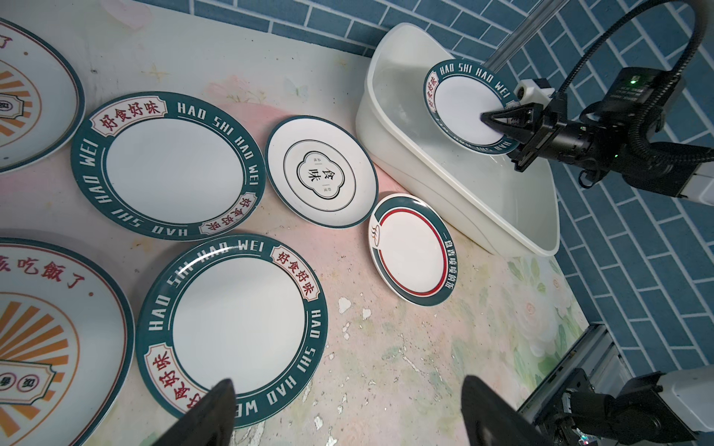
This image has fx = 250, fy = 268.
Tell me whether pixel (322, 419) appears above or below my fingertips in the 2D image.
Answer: below
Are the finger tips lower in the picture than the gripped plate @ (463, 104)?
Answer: yes
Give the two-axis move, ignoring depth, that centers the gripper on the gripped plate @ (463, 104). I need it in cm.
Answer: right: 18.5, up: 8.6
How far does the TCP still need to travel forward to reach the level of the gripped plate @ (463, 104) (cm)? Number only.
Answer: 38.7
